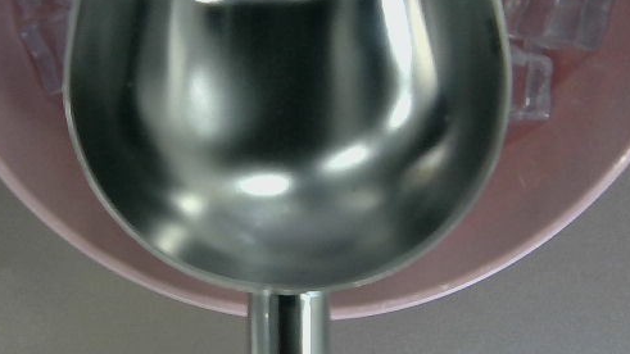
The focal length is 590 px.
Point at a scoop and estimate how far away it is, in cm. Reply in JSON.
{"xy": [288, 131], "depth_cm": 13.9}
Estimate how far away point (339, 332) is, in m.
0.27
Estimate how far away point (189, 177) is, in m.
0.14
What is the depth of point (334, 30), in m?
0.14
